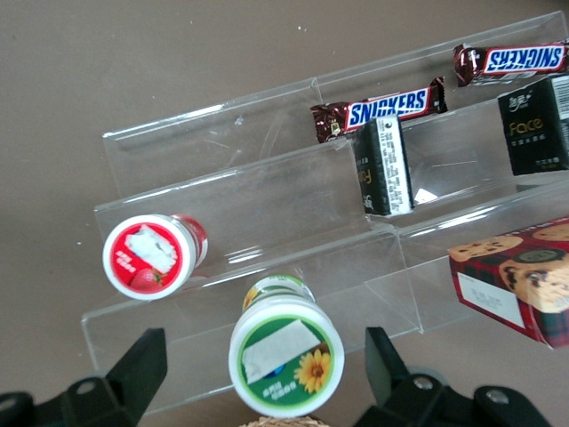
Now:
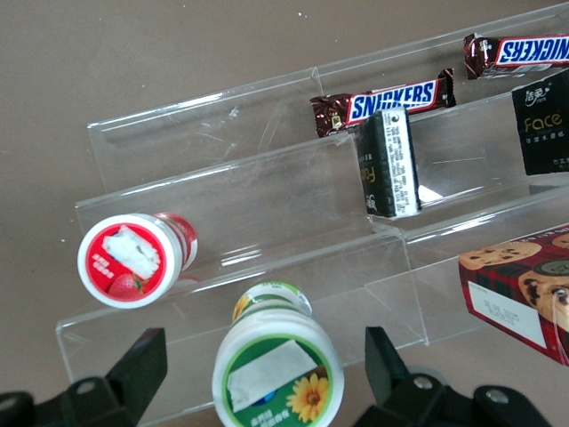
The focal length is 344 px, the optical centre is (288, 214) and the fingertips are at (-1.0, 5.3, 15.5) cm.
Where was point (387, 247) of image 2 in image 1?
[383, 243]
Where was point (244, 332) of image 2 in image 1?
[255, 314]
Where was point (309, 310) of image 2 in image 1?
[313, 299]
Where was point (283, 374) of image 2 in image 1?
[290, 350]
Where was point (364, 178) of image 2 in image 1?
[362, 180]
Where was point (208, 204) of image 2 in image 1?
[217, 206]
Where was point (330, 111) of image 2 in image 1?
[329, 118]
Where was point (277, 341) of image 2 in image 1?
[285, 321]
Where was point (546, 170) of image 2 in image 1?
[530, 170]
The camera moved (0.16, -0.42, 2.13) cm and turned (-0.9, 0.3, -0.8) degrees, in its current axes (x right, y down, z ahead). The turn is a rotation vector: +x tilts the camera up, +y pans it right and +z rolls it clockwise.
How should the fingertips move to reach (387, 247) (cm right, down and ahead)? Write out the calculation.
Match in image 1: (383, 243)
Lens distortion: small
Corrected for the turn = (383, 243) rotated by (0.9, -0.3, 0.8) degrees = (381, 239)
Shift in y = 239 - 247 = -8 px, too small to triangulate
Depth by eye: about 22.8 cm
Right of the camera = (x - centre x) * depth / focal length = (387 - 288) * 22.8 / 344 = 6.6 cm
Down from the camera = (y - centre y) * depth / focal length = (247 - 214) * 22.8 / 344 = 2.2 cm
Offset = (right, down, depth) - fingertips = (6.6, 2.2, 22.8) - (-1.0, 5.3, 15.5) = (7.6, -3.1, 7.3) cm
Between the fingers? no
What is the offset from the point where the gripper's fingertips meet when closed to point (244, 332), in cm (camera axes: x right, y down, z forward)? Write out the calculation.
Match in image 1: (255, 314)
Lens distortion: small
Corrected for the turn = (255, 314) rotated by (0.9, -0.3, 0.8) degrees = (252, 308)
Shift in y = 308 - 332 = -24 px
Pixels from centre = 308 - 214 = 94 px
Depth = (focal length * move down - pixels from centre * move ahead) / shift = (344 * (-0.42) - 94 * 2.13) / (-24) = (-144.48 - 200.22) / (-24) = -344.7 / (-24) = 14.4 cm
Right of the camera = (x - centre x) * depth / focal length = (244 - 288) * 14.4 / 344 = -1.8 cm
Down from the camera = (y - centre y) * depth / focal length = (332 - 214) * 14.4 / 344 = 4.9 cm
Offset = (right, down, depth) - fingertips = (-1.8, 4.9, 14.4) - (-1.0, 5.3, 15.5) = (-0.8, -0.4, -1.1) cm
Between the fingers? yes
